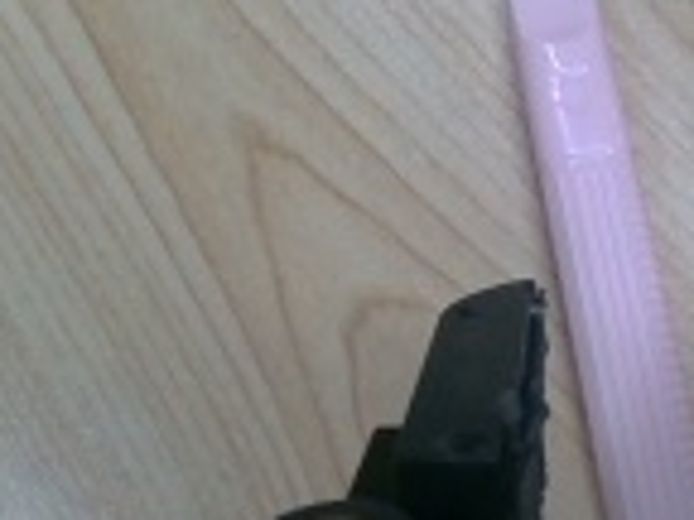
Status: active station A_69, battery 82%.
- Along the viewing direction, how far away is the surface at 60,26?
- About 164 mm
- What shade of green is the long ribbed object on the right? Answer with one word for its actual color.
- Pink
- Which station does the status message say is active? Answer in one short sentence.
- The active station is A_69.
- Determine whether the surface at 142,185 is positioned at a distance of less than 60 mm from the camera. Write 1 for yes and 0 for no.
- 0
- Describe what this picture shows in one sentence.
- A black gripper finger is next to a long pink ribbed object on a light wood-grain surface.
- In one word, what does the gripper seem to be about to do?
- Grasping
- Can you estimate how far the pink toothbrush at 619,358 is from the surface at 84,243?
- About 74 mm
- quick q: the pink toothbrush at 619,358 under 55 mm from the cam? Write 1 for yes and 0 for no.
- 0
